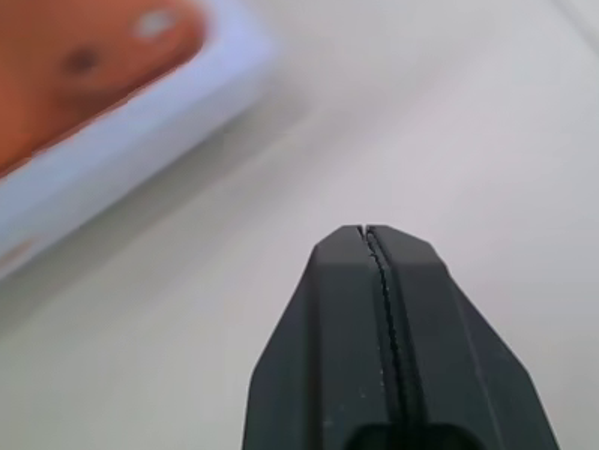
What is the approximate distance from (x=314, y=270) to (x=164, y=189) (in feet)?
0.288

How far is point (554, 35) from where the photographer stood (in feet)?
0.740

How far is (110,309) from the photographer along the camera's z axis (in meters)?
0.142

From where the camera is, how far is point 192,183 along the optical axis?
158 mm

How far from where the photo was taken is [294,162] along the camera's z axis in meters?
0.171

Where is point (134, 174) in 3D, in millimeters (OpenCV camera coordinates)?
(-41, -13, 147)

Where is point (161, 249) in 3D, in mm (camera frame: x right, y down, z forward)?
(-35, 6, 150)

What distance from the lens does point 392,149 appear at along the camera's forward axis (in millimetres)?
184

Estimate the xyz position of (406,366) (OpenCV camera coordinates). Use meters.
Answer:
(0.011, 0.015, 0.064)

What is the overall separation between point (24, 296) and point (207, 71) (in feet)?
0.227

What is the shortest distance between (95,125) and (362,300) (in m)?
0.090

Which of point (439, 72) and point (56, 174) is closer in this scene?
point (56, 174)

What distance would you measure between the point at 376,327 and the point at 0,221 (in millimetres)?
94

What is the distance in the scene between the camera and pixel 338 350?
0.064m

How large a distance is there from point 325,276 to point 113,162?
8.1 cm

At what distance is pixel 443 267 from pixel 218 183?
9.5 centimetres

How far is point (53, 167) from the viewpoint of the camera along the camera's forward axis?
0.131 m

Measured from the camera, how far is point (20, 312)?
0.448 ft

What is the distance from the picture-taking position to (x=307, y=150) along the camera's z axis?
0.173m

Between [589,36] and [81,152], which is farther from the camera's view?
[589,36]
